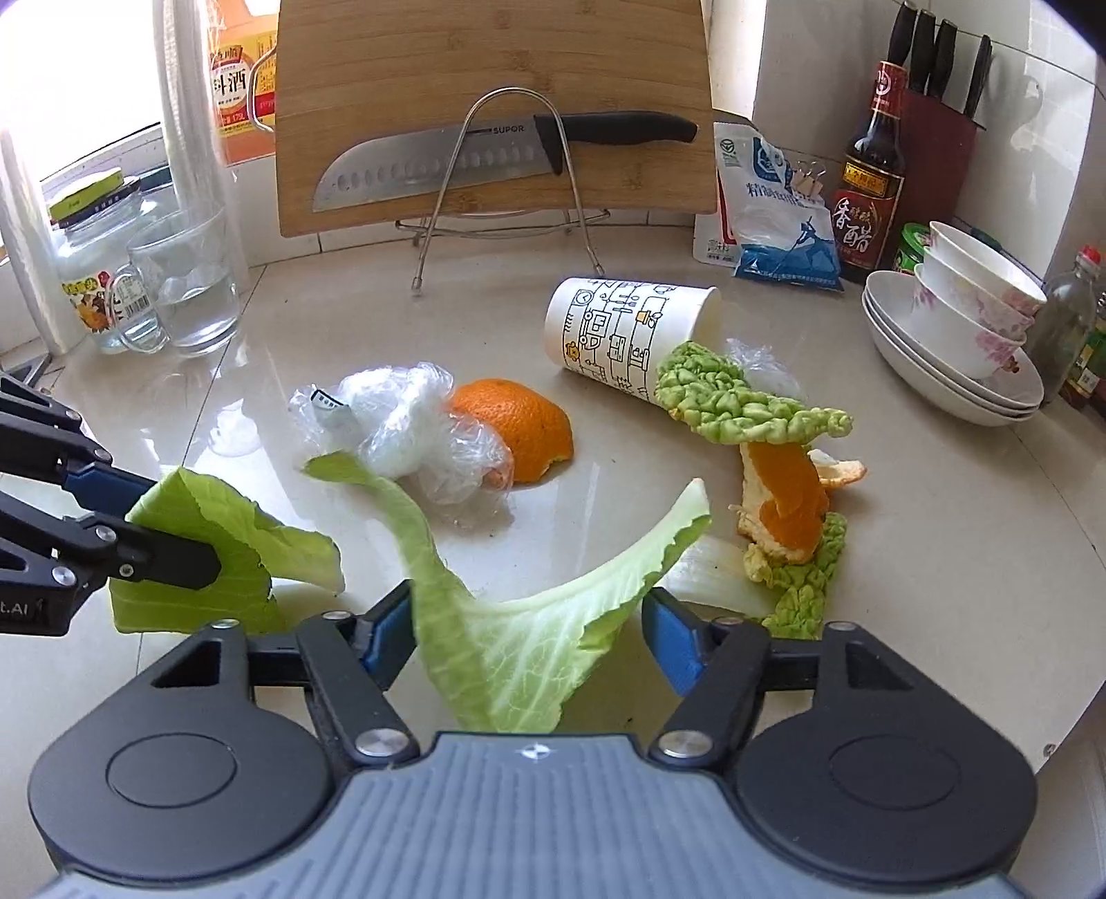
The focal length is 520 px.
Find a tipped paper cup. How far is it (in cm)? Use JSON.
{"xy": [622, 331], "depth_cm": 24.4}
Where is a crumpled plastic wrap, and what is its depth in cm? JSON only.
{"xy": [414, 436], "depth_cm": 20.7}
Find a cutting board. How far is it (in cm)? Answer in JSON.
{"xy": [483, 84], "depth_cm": 29.9}
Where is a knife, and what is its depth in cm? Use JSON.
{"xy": [409, 164], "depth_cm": 31.2}
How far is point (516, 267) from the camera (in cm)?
39.1
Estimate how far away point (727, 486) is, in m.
0.240
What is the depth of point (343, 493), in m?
0.231
